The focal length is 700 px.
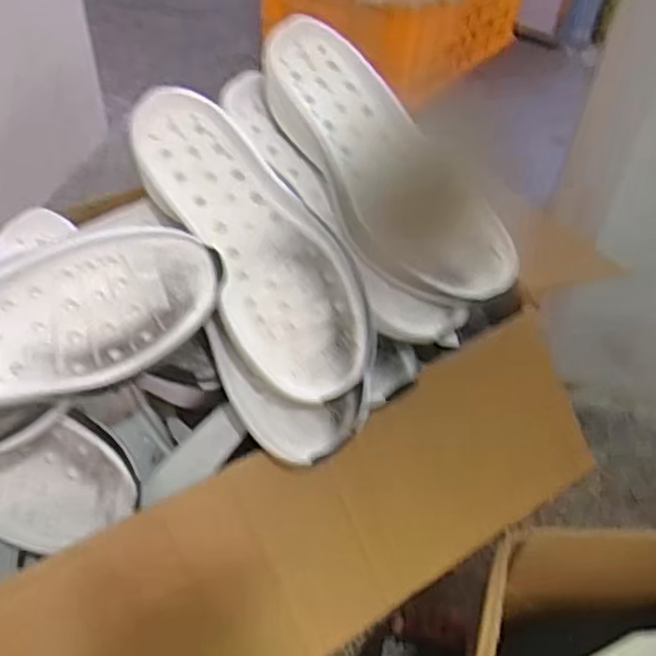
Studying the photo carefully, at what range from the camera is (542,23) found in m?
2.060

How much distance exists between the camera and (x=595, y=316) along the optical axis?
112.8 centimetres

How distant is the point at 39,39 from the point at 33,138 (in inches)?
7.81

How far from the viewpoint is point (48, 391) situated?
0.483 meters

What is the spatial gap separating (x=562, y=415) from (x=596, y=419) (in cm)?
52.3

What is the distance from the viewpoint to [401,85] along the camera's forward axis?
6.094 ft

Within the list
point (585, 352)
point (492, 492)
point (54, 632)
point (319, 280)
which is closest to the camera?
point (54, 632)

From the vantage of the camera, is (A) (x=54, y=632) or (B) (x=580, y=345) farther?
(B) (x=580, y=345)

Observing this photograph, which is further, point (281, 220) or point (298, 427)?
point (281, 220)

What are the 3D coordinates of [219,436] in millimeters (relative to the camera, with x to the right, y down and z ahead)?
(-92, 93, 592)

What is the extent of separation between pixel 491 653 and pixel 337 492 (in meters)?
0.204

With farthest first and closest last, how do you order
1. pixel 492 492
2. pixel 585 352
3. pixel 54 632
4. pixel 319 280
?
pixel 585 352 → pixel 492 492 → pixel 319 280 → pixel 54 632

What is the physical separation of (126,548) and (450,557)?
0.920ft

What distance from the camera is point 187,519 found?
0.522m

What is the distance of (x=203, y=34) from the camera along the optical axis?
2051mm

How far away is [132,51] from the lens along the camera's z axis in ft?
6.974

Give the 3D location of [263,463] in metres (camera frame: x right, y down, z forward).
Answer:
(-0.050, 0.107, 0.549)

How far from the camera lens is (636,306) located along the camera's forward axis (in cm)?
110.9

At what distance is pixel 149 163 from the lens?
606 mm

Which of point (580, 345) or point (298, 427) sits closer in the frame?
point (298, 427)

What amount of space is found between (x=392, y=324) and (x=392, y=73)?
138.0 cm

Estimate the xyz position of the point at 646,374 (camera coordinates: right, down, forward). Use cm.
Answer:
(51.3, 7.5, 112.9)

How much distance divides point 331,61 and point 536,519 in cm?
73.6
